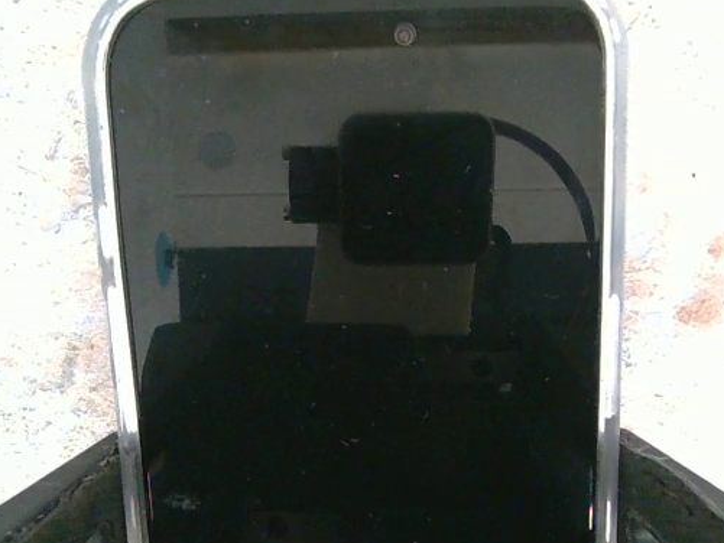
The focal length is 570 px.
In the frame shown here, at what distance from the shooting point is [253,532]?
0.281ft

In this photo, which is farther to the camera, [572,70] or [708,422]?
[708,422]

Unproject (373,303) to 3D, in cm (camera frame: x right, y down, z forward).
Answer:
(0.2, 0.5, 8.1)

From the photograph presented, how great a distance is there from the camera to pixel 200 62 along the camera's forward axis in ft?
0.253

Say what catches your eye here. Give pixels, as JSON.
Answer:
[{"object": "clear case", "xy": [363, 293]}]

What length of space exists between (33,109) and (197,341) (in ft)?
0.158

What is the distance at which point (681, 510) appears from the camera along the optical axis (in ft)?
0.227

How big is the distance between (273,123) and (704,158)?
0.227 ft

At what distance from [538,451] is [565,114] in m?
0.048

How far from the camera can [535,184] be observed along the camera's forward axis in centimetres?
7.7

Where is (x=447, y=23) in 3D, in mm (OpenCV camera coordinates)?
(11, -33, 75)

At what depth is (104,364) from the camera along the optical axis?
0.315 feet

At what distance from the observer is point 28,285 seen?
95 millimetres

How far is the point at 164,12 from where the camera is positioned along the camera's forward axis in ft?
0.251

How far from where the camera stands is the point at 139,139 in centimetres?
7.9

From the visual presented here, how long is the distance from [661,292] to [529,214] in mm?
33
